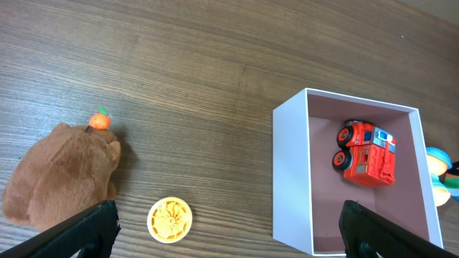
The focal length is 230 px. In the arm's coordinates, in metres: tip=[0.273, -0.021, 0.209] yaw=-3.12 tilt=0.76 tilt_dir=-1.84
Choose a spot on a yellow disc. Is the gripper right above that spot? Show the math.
Yellow disc: pixel (169, 219)
Going straight down, the gripper lands at: (183, 198)
Offset right in the image ≈ -0.017 m
Offset up in the image ≈ -0.024 m
Image right, in the arm's axes = (cos(yaw), sin(yaw)) = (cos(-3.12), sin(-3.12)) = (-1.000, -0.022)
Image up, in the arm's axes = (-sin(yaw), cos(yaw)) = (0.022, -1.000)
Move = offset right * image right + offset up * image up = -0.017 * (-1.000, -0.022) + (-0.024) * (0.022, -1.000) = (0.016, 0.024) m
Target = tip + move = (0.273, -0.021) + (0.016, 0.024) = (0.289, 0.003) m
Distance to move = sqrt(0.016^2 + 0.024^2) = 0.029 m
Lined up (within 0.02 m)? 0.029 >= 0.02, so no
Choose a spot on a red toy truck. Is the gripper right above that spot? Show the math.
Red toy truck: pixel (363, 158)
Going straight down, the gripper lands at: (183, 198)
Offset right in the image ≈ 0.254 m
Offset up in the image ≈ 0.058 m
Image right, in the arm's axes = (cos(yaw), sin(yaw)) = (cos(-3.12), sin(-3.12)) = (-1.000, -0.022)
Image up, in the arm's axes = (-sin(yaw), cos(yaw)) = (0.022, -1.000)
Move = offset right * image right + offset up * image up = 0.254 * (-1.000, -0.022) + 0.058 * (0.022, -1.000) = (-0.253, -0.064) m
Target = tip + move = (0.273, -0.021) + (-0.253, -0.064) = (0.020, -0.085) m
Distance to move = sqrt((-0.253)^2 + (-0.064)^2) = 0.261 m
Lined up (within 0.02 m)? 0.261 >= 0.02, so no
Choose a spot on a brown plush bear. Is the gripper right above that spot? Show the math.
Brown plush bear: pixel (58, 183)
Going straight down, the gripper lands at: (183, 198)
Offset right in the image ≈ -0.115 m
Offset up in the image ≈ 0.013 m
Image right, in the arm's axes = (cos(yaw), sin(yaw)) = (cos(-3.12), sin(-3.12)) = (-1.000, -0.022)
Image up, in the arm's axes = (-sin(yaw), cos(yaw)) = (0.022, -1.000)
Move = offset right * image right + offset up * image up = -0.115 * (-1.000, -0.022) + 0.013 * (0.022, -1.000) = (0.115, -0.010) m
Target = tip + move = (0.273, -0.021) + (0.115, -0.010) = (0.388, -0.031) m
Distance to move = sqrt(0.115^2 + (-0.010)^2) = 0.115 m
Lined up (within 0.02 m)? 0.115 >= 0.02, so no
